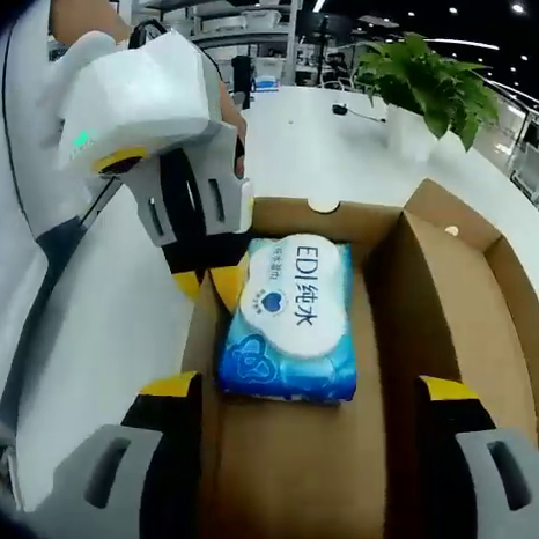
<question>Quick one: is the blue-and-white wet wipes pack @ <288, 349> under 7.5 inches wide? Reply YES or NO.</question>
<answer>YES</answer>
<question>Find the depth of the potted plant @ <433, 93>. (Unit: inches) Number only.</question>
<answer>14.0</answer>
